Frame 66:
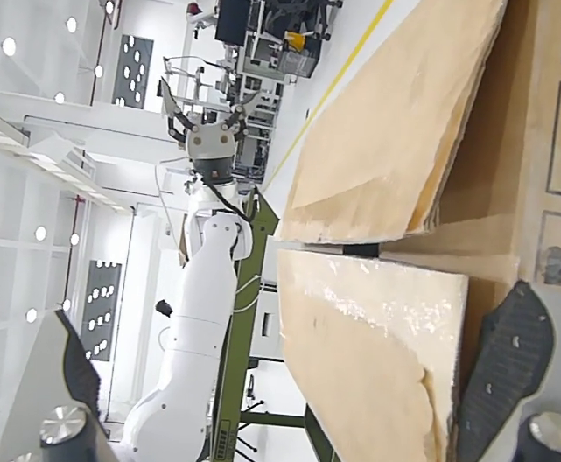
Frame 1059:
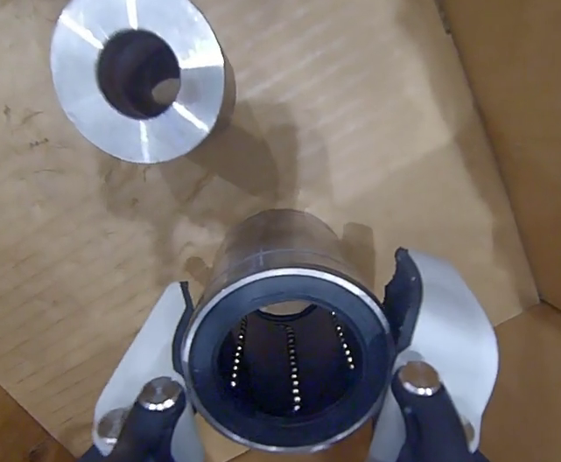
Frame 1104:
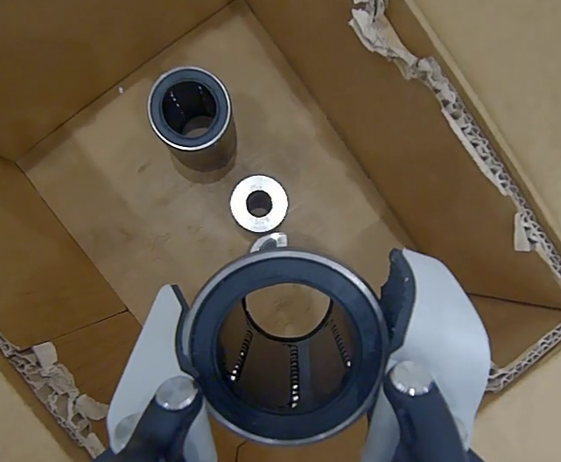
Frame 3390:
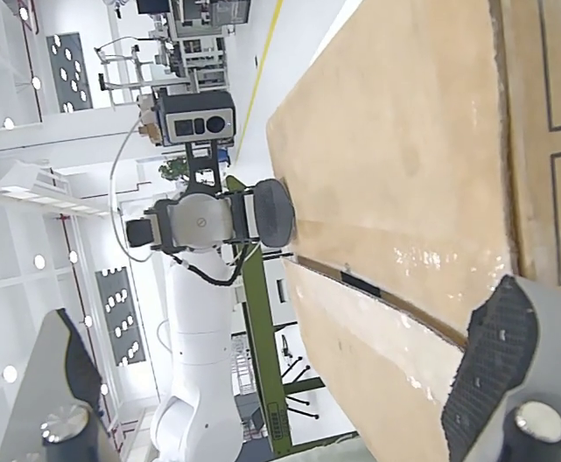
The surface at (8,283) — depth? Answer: 18.8 feet.
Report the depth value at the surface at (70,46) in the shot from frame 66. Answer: 21.2 feet.
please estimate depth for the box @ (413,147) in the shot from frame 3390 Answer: 0.5 feet.
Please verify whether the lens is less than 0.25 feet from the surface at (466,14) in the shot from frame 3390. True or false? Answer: False.
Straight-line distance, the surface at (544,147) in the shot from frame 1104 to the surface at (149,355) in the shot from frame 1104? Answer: 0.6 feet.
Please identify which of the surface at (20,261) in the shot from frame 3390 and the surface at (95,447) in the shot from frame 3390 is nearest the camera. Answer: The surface at (95,447) in the shot from frame 3390.
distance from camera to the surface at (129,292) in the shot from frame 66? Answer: 22.4 feet.
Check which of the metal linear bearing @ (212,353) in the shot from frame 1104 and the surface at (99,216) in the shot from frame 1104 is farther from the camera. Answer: The surface at (99,216) in the shot from frame 1104.
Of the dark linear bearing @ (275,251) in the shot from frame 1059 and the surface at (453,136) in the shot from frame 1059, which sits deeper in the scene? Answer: The surface at (453,136) in the shot from frame 1059.
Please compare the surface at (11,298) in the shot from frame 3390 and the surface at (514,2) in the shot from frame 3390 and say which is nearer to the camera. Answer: The surface at (514,2) in the shot from frame 3390.
